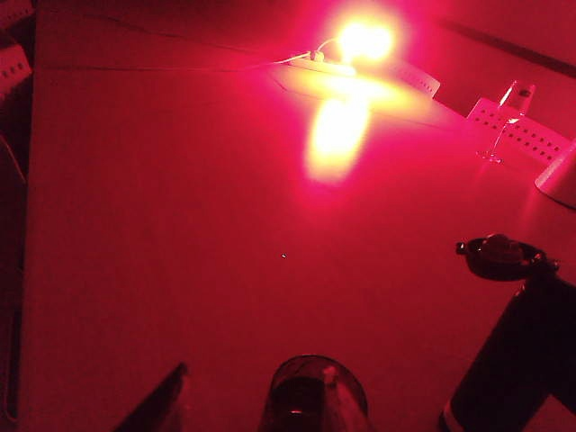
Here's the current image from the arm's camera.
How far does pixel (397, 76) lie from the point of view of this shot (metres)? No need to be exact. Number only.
1.9

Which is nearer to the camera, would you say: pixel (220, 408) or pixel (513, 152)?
pixel (220, 408)

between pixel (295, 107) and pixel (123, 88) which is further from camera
pixel (295, 107)

